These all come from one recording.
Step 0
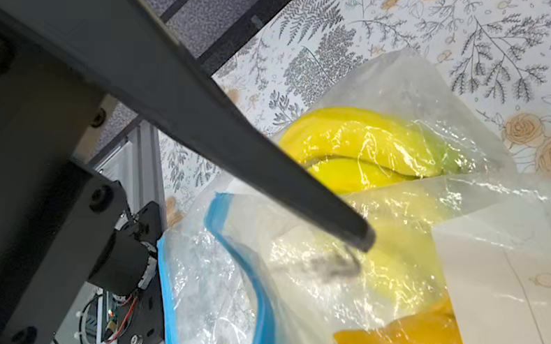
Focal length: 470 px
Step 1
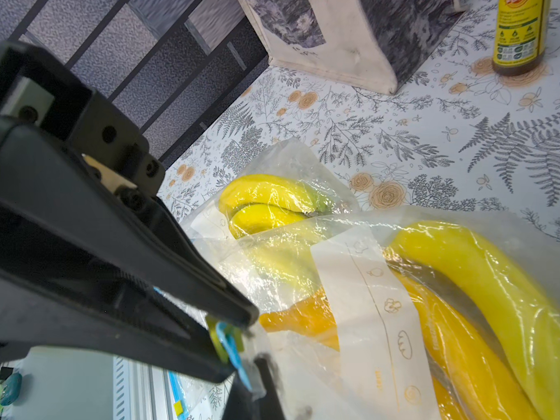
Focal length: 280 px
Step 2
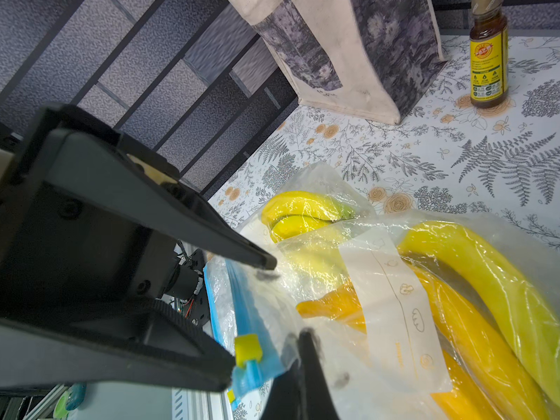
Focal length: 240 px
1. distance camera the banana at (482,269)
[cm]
18.9 centimetres.
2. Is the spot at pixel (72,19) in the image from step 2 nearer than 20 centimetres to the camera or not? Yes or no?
No.
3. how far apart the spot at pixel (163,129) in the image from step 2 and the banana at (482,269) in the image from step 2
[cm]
72.8 centimetres.
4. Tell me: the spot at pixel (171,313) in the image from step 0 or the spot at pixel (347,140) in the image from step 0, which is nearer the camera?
The spot at pixel (347,140) in the image from step 0.
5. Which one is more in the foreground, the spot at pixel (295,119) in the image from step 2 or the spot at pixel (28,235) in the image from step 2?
The spot at pixel (28,235) in the image from step 2.
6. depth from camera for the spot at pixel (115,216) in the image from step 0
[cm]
12.5 centimetres.
